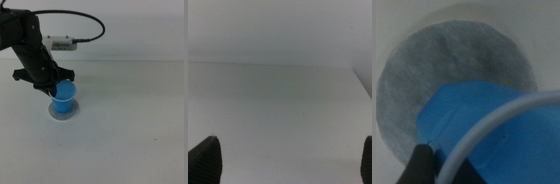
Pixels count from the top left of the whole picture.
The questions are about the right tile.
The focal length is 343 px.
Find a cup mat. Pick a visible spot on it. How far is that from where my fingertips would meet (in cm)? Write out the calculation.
Where the fingertips would meet: pixel (441, 167), depth ≈ 11.9 cm
Cup mat: pixel (445, 76), depth ≈ 19.3 cm
Ahead = object depth − fingertip depth = 19.3 − 11.9 = 7.4 cm
Right of the fingertips ≈ 0.5 cm
Down from the fingertips ≈ -3.3 cm
Straight-line distance = √(ahead² + right² + down²) = √(7.4² + 0.5² + (-3.3)²) = 8.1 cm
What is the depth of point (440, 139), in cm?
17.9
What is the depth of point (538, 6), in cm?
19.6
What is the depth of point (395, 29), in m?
0.189
